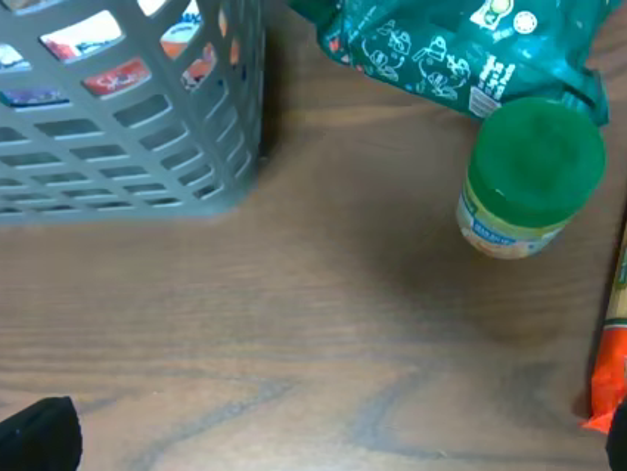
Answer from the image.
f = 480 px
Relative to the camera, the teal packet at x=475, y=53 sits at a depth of 11.2 in.
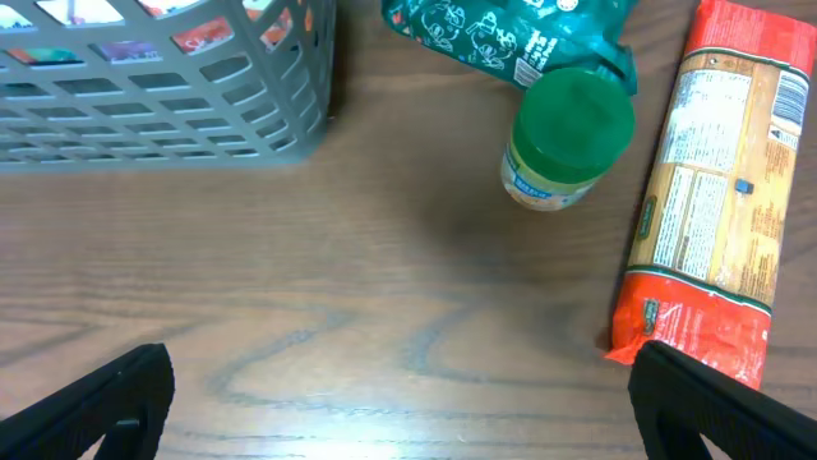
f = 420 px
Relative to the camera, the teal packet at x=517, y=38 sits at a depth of 11.1 in.
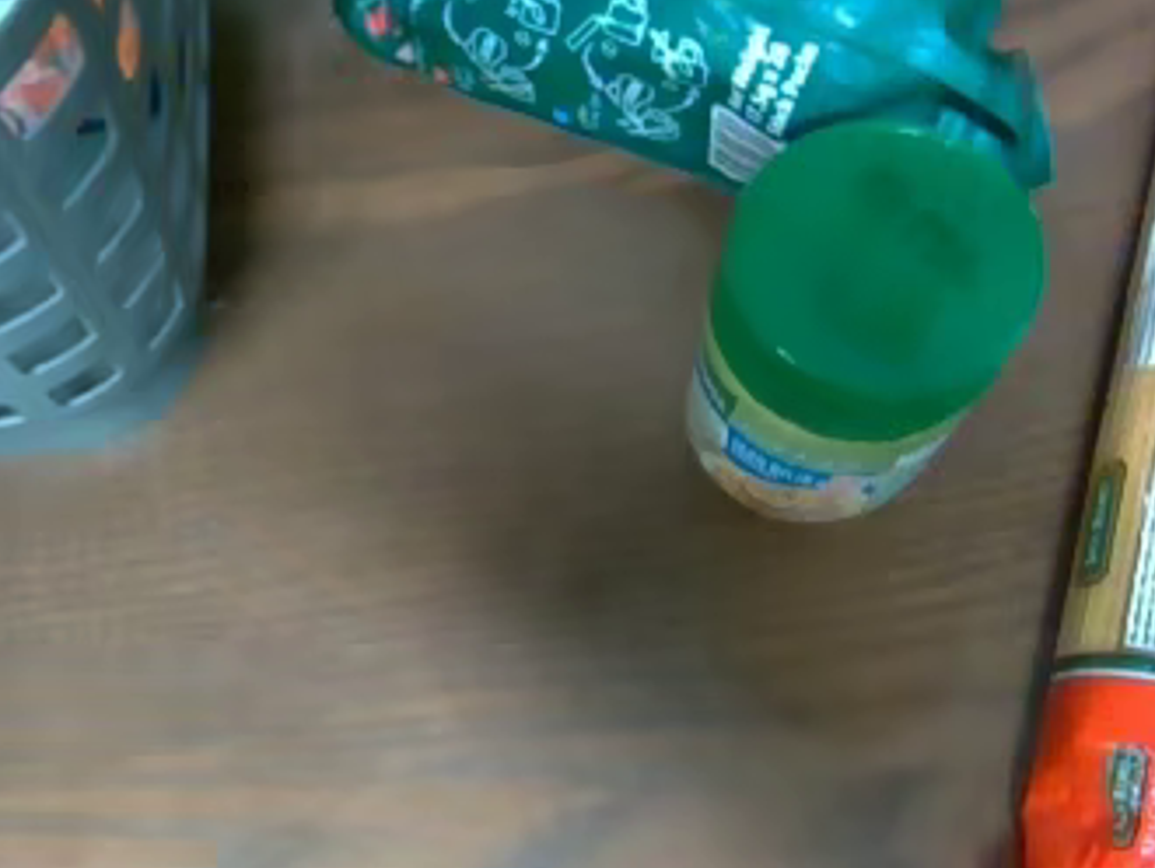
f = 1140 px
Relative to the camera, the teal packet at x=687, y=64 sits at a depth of 11.2 in.
